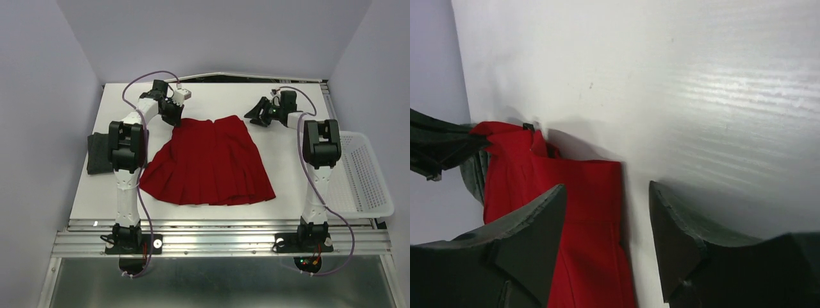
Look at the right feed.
Prompt: In this wrist-cam shot, is the red cloth at pixel <583, 192> on the left or the right side of the fingers?
[A] right
[B] left
Response: [B]

